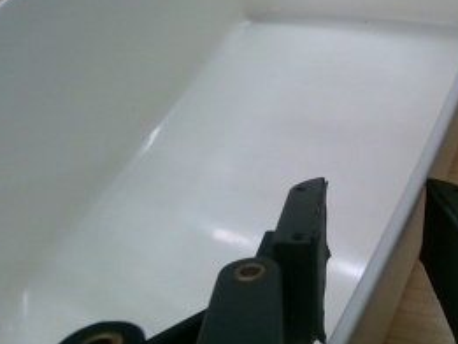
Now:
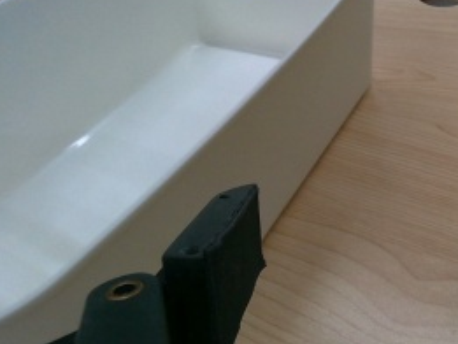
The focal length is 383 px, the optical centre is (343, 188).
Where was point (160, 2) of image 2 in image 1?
out of view
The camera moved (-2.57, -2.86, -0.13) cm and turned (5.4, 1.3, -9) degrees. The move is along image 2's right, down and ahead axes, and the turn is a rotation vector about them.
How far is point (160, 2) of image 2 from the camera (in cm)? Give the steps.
Same point in image 1: out of view, so can't triangulate
Depth by eye ~ 30.8 cm
